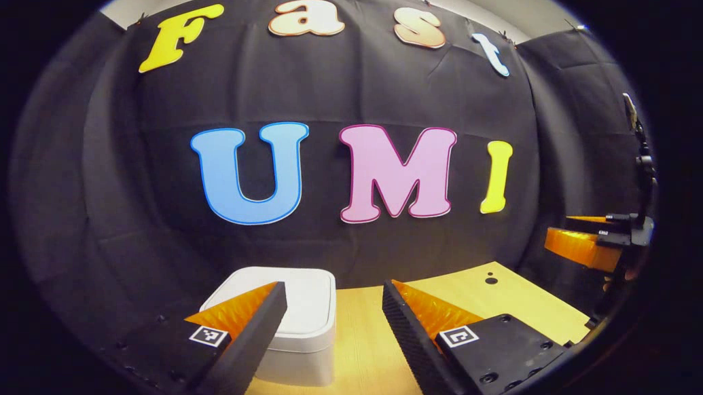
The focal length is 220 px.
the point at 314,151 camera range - 0.577m.
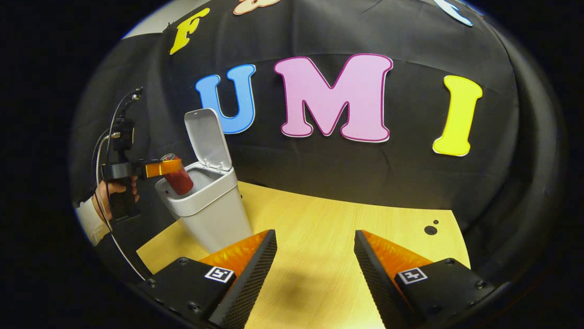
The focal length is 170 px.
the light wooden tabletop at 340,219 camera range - 0.584m.
